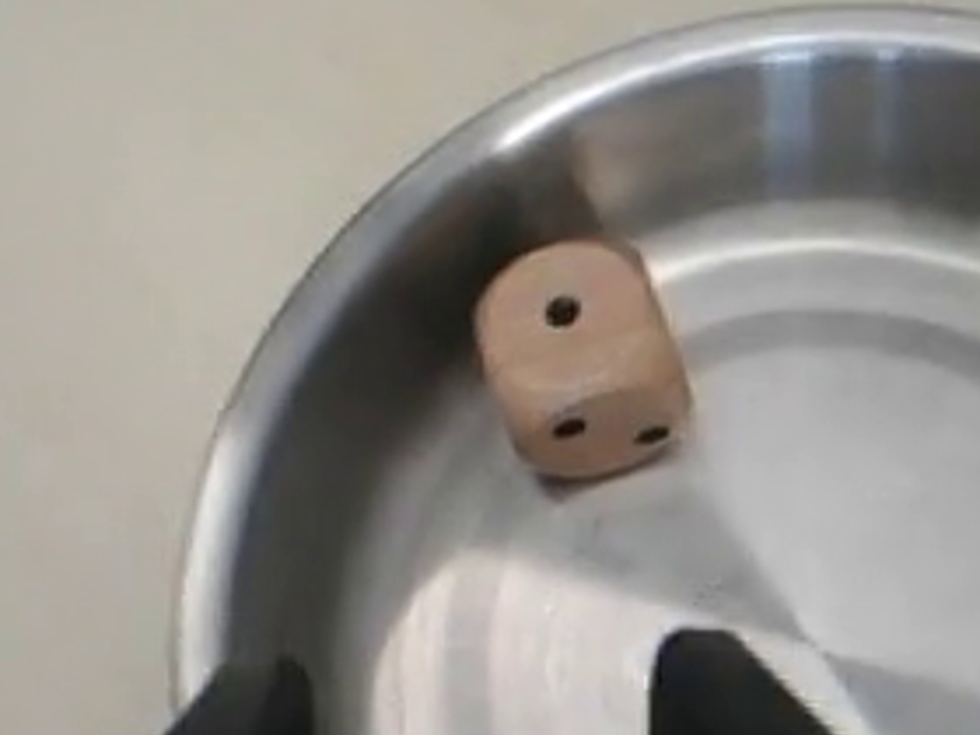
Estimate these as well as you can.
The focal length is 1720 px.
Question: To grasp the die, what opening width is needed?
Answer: 0.029 metres

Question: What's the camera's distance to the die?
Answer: 0.270 metres

